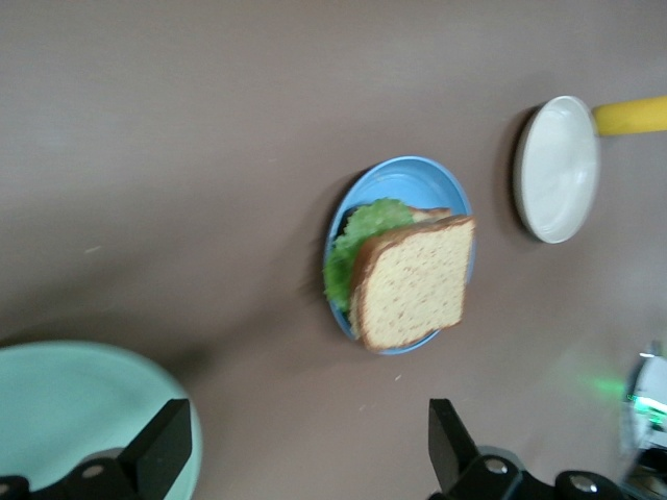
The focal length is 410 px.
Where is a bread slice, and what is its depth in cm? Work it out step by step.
Pixel: (411, 270)
Edges: (400, 347), (417, 223)
Size in the image = sqrt((417 - 400)**2 + (347 - 223)**2) = 125 px
Actual size ~ 11.4 cm
Distance from the camera = focal length * actual size / size in the image = 410 * 11.4 / 125 = 37.4 cm
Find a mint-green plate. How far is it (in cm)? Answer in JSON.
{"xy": [77, 400], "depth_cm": 26.9}
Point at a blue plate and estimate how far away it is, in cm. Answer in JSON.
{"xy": [418, 181], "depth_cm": 42.7}
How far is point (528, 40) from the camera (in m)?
0.518
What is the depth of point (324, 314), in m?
0.390
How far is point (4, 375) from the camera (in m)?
0.241
